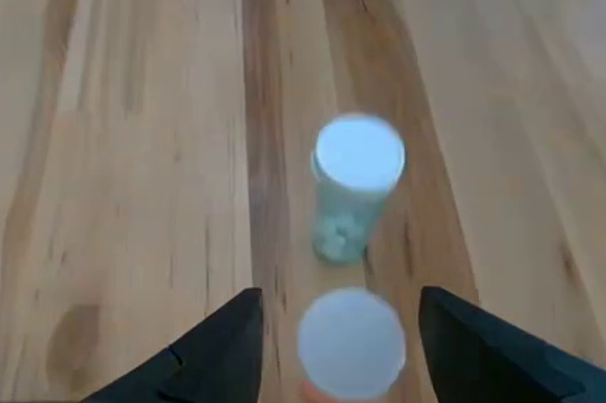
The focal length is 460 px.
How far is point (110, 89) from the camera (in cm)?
21.9
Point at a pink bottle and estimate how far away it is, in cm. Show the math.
Location: (350, 346)
Edge pixels: (297, 354), (404, 344)
Size in the image = sqrt((404 - 297)**2 + (354 - 344)**2) = 107 px
True size ~ 2.6 cm
Distance = focal length * true size / size in the image = 460 * 2.6 / 107 = 11.2 cm
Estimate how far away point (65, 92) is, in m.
0.22
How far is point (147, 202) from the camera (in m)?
0.19
